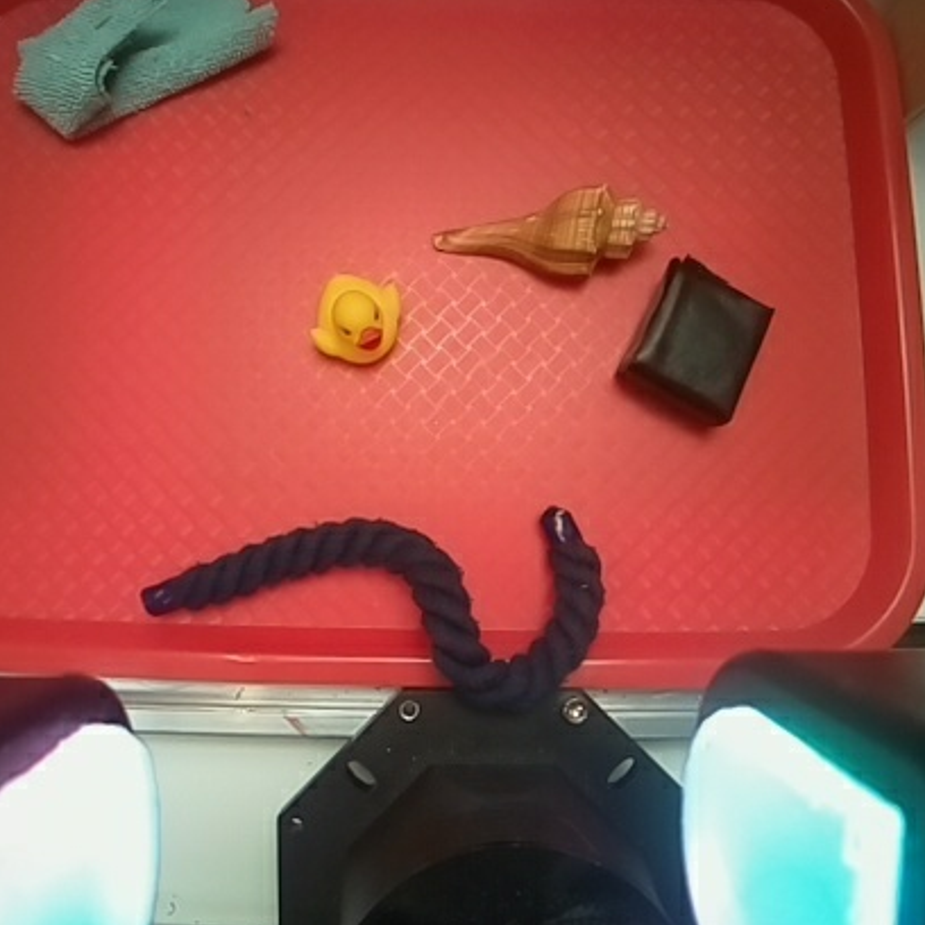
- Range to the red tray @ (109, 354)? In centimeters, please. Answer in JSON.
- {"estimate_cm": 29.7}
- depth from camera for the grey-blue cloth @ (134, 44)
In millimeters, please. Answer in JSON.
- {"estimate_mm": 297}
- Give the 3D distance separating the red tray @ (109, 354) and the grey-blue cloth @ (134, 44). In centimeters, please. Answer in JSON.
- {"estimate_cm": 12.8}
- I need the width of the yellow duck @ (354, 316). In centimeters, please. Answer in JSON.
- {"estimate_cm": 3.0}
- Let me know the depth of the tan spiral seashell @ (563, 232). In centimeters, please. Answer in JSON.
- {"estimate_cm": 27.4}
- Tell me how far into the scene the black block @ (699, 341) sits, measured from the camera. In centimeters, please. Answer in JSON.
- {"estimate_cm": 27.0}
